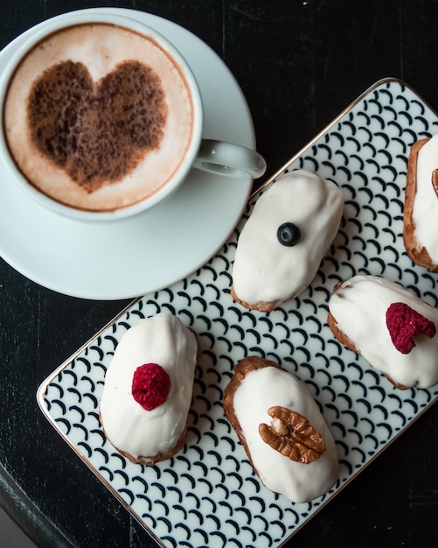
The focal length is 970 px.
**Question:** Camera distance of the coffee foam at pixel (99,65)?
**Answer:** 43.0 centimetres.

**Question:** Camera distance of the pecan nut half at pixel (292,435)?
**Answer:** 48.1 centimetres.

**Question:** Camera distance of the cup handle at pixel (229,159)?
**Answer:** 42.8 centimetres.

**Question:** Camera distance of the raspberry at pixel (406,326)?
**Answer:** 47.5 centimetres.

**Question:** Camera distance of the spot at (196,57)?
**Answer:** 47.3 centimetres.

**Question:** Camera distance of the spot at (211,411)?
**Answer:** 50.6 centimetres.

